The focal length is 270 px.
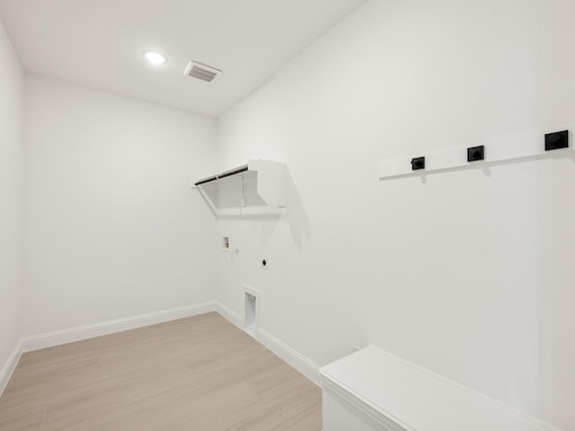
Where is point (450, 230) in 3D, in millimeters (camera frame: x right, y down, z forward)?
(812, 75, 1315)

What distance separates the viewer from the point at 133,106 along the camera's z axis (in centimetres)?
328

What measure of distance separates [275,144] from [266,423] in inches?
86.3

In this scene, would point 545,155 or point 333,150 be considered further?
point 333,150

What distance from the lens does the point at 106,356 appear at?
2600 millimetres

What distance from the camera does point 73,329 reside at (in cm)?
293

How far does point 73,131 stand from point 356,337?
11.2 ft

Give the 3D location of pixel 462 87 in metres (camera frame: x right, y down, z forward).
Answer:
(0.85, -0.62, 1.28)

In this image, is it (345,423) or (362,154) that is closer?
(345,423)

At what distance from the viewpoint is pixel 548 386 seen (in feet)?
3.32

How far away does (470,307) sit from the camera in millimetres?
1237

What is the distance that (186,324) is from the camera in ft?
10.9

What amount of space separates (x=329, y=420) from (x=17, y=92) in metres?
3.57

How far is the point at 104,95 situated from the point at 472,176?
365cm

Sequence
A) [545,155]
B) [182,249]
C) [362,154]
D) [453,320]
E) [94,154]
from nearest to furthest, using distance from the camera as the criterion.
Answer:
[545,155]
[453,320]
[362,154]
[94,154]
[182,249]

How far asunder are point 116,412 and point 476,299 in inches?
90.7

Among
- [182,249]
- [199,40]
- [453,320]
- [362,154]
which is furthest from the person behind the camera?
[182,249]

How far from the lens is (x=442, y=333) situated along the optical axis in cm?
135

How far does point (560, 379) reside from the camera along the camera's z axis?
987 millimetres

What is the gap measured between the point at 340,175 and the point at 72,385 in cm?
262

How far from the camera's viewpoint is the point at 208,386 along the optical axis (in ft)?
6.90

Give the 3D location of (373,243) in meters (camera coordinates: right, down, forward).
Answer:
(0.55, 0.18, 1.69)

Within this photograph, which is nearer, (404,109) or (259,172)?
(404,109)
